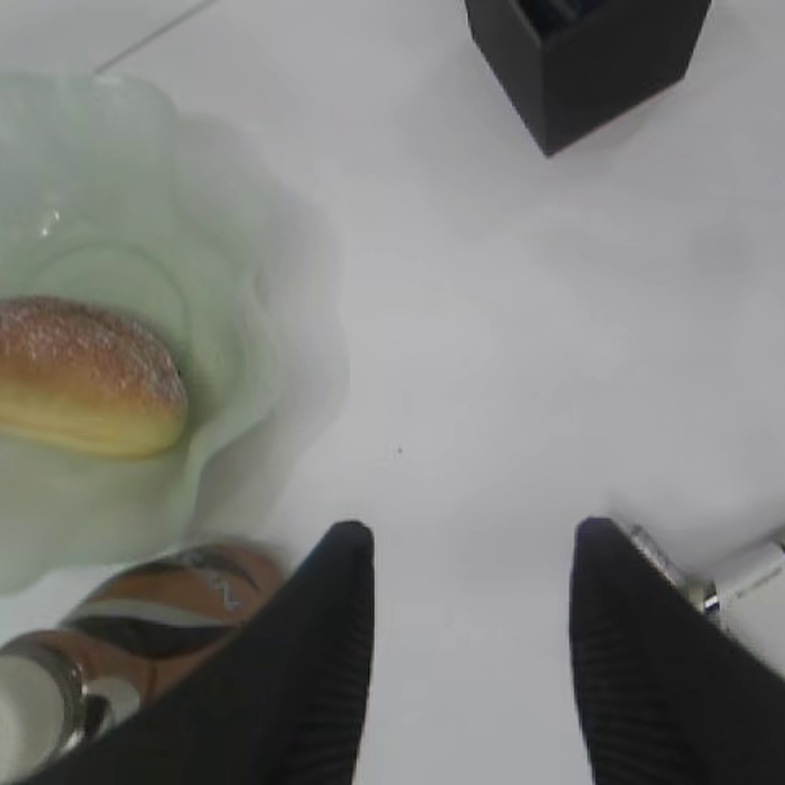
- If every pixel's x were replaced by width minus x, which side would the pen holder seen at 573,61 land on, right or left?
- left
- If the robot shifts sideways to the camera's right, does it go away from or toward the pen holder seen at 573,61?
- toward
